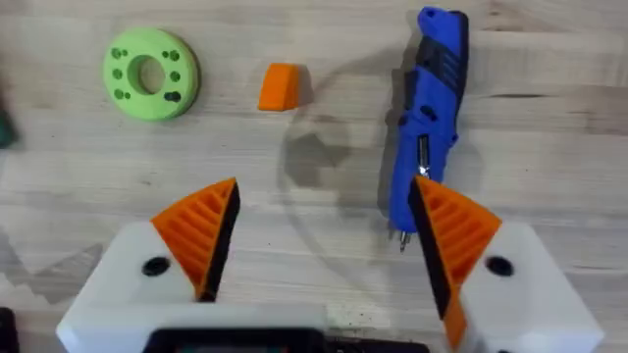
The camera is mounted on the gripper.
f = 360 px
depth from camera for the spot at x=201, y=101
A rough figure will do. Tell me briefly.
The camera is 37 cm from the spot at x=201, y=101.
Please report the distance between the lens and the spot at x=52, y=327. A rough figure will do. Tell me briefly.
44 cm.
Roughly how far is the spot at x=507, y=127 from the spot at x=393, y=125 in the actual scene? A rough figure will do. Tell me briefly.
Around 11 cm, point to point.
Estimate the camera's range to the spot at x=100, y=214. A rough figure will do. Tell me briefly.
Close to 40 cm.
What's the depth of the spot at x=196, y=119 in this frame? A rough figure will do. Tell me briefly.
Approximately 37 cm.
